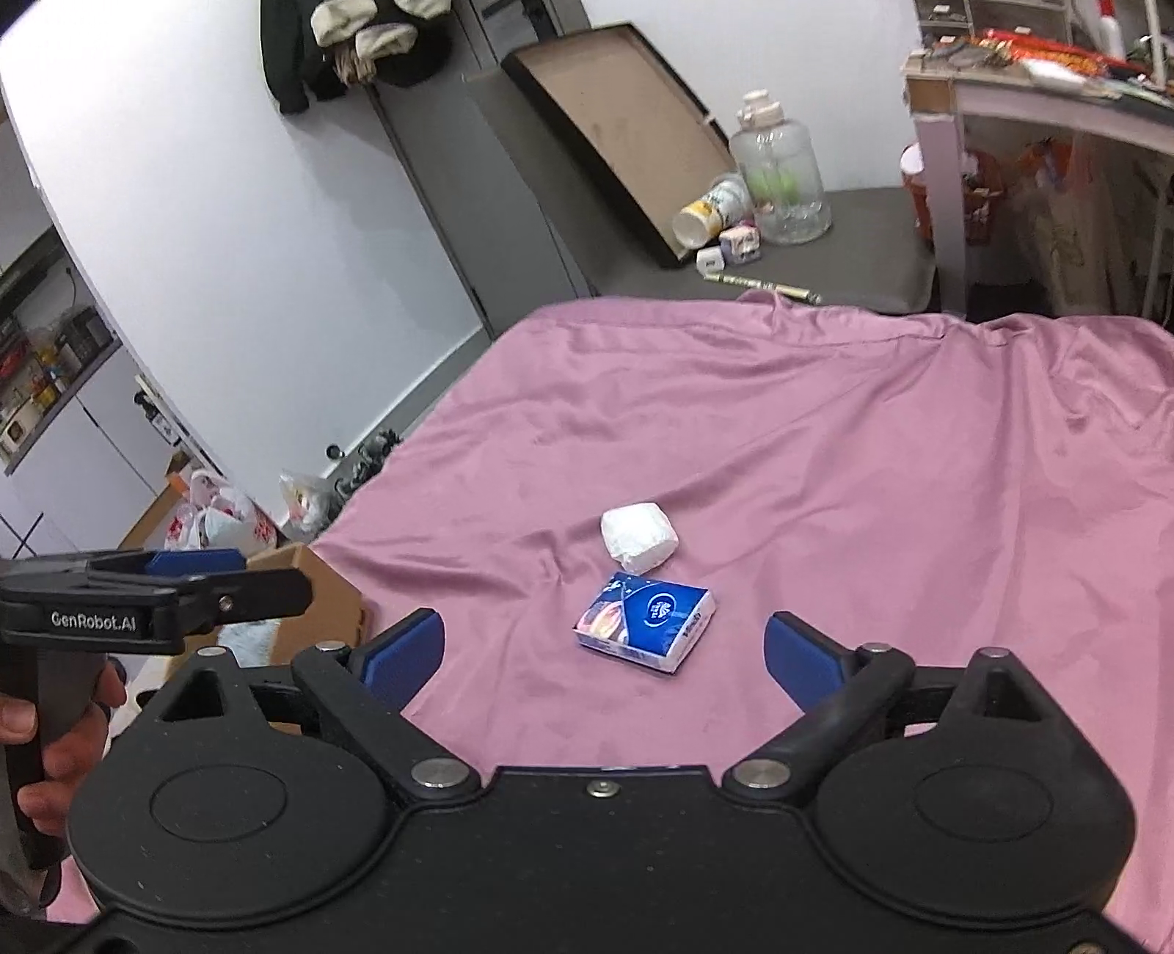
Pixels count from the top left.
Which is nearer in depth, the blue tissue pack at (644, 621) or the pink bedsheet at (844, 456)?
The blue tissue pack
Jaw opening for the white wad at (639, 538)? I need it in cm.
4.5 cm
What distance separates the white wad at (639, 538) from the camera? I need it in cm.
35.1 cm
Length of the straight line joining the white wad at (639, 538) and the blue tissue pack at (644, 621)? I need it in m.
0.062 m
